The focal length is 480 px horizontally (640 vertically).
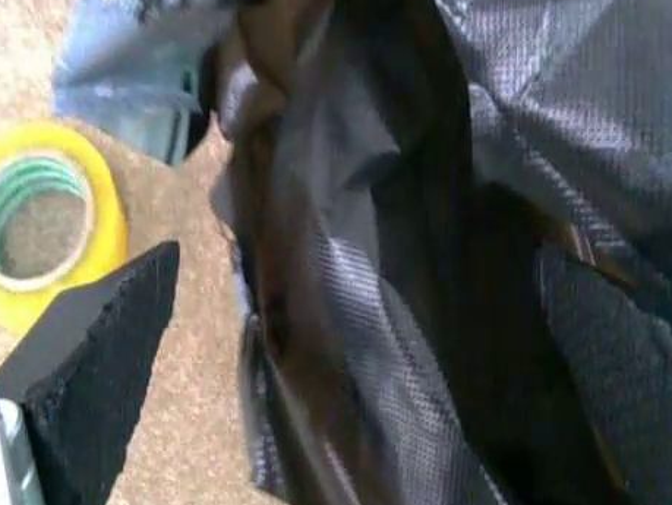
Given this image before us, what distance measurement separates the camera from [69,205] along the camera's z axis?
38.0 cm

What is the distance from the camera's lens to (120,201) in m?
0.395

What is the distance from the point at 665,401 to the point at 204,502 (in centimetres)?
33.1

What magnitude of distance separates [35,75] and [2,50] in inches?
1.38

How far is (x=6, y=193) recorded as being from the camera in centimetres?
35.3

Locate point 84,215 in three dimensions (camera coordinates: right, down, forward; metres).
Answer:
(-0.208, -0.022, 0.381)

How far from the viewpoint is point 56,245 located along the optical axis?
0.373 metres

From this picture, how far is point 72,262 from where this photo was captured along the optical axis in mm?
332

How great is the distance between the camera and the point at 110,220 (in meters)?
0.351

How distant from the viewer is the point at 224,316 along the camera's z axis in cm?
38.8

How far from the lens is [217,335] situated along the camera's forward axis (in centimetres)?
38.3

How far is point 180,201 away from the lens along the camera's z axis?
0.406 meters

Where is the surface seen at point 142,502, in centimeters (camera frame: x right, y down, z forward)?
(-14.3, 14.0, 34.0)

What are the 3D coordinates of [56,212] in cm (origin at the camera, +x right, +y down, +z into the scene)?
(-23.0, -2.4, 37.7)
